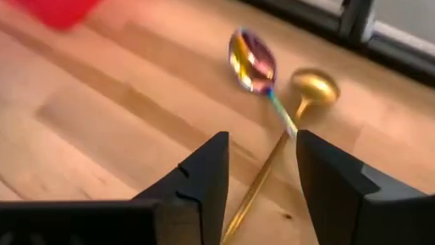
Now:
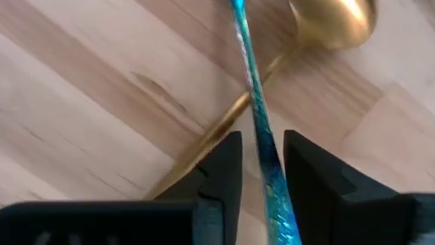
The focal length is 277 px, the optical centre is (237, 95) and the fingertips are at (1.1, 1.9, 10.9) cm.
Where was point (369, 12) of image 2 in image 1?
[334, 89]
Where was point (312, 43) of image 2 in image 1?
[311, 107]
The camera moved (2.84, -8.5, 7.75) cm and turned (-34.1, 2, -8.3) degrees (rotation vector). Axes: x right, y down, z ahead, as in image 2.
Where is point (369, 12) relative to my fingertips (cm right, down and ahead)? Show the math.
Same point in image 1: (334, 89)
Lens distortion: small
Corrected for the turn = (334, 89) rotated by (34.1, -2, 8.3) degrees = (355, -81)
Disparity in y = -81 - 12 = -93 px
Pixels from centre = -81 - 95 = -176 px
Depth = (focal length × move down - pixels from centre × move ahead) / disparity = (277 × (-8.5) - (-176) × 7.75) / (-93) = (-2354.5 - (-1364)) / (-93) = -990.5 / (-93) = 10.7 cm
Right of the camera = (x - centre x) × depth / focal length = (369 - 237) × 10.7 / 277 = 5.1 cm
Down from the camera = (y - centre y) × depth / focal length = (12 - 95) × 10.7 / 277 = -3.2 cm
Offset = (right, down, depth) - fingertips = (5.1, -3.2, 10.7) - (1.1, 1.9, 10.9) = (4.0, -5.1, -0.2) cm
Is that point where the fingertips would close? no
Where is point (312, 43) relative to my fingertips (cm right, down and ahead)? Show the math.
Same point in image 1: (311, 107)
Lens distortion: small
Corrected for the turn = (311, 107) rotated by (34.1, -2, 8.3) degrees = (322, -61)
Disparity in y = -61 - 43 = -104 px
Pixels from centre = -61 - 95 = -156 px
Depth = (focal length × move down - pixels from centre × move ahead) / disparity = (277 × (-8.5) - (-156) × 7.75) / (-104) = (-2354.5 - (-1209)) / (-104) = -1145.5 / (-104) = 11.0 cm
Right of the camera = (x - centre x) × depth / focal length = (312 - 237) × 11.0 / 277 = 3.0 cm
Down from the camera = (y - centre y) × depth / focal length = (43 - 95) × 11.0 / 277 = -2.1 cm
Offset = (right, down, depth) - fingertips = (3.0, -2.1, 11.0) - (1.1, 1.9, 10.9) = (1.9, -4.0, 0.1) cm
Is that point where the fingertips would close? no
